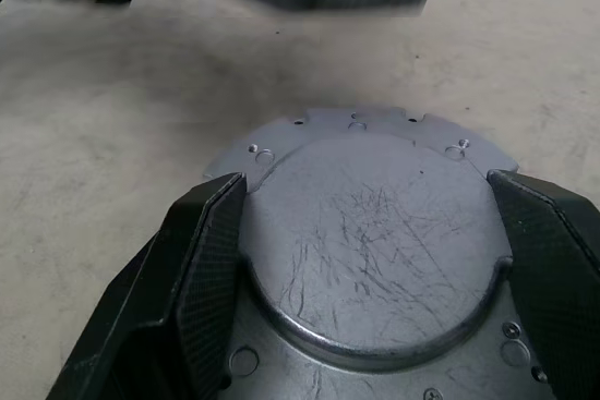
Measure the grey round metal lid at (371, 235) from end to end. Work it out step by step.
Actual size ≈ 5.8 cm
Edge pixels: (241, 235), (504, 235)
Apparent size = 504 − 241 = 263 px
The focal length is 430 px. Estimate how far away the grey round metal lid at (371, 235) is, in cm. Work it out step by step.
Distance from the camera = focal length × actual size ÷ apparent size = 430 × 5.8 ÷ 263 = 9.5 cm
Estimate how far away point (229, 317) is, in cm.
8.3
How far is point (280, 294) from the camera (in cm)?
8.5
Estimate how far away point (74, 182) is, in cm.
13.9
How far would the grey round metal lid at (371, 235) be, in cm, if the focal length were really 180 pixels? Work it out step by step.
Distance from the camera = focal length × actual size ÷ apparent size = 180 × 5.8 ÷ 263 = 4.0 cm
